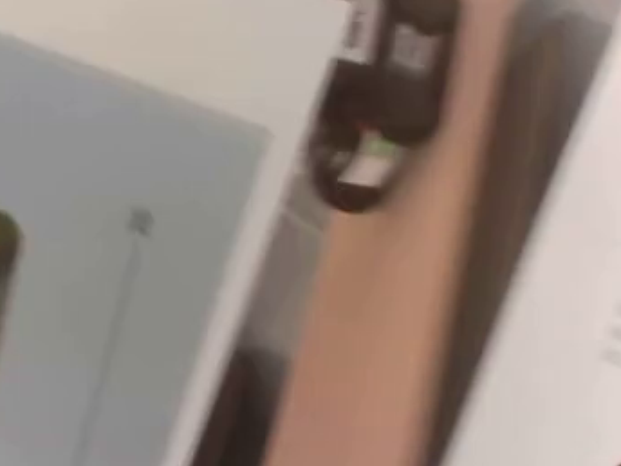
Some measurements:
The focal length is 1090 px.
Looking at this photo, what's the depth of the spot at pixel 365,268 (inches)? Somewhere near 10.1 inches.
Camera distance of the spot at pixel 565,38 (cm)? Approximately 26.8 centimeters.
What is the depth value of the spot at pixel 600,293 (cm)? 26.1 centimeters.
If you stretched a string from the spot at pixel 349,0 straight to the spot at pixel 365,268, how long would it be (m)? Looks like 0.065 meters.
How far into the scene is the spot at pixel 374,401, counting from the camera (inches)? It's roughly 10.0 inches from the lens.
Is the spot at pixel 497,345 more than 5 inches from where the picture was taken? Yes.
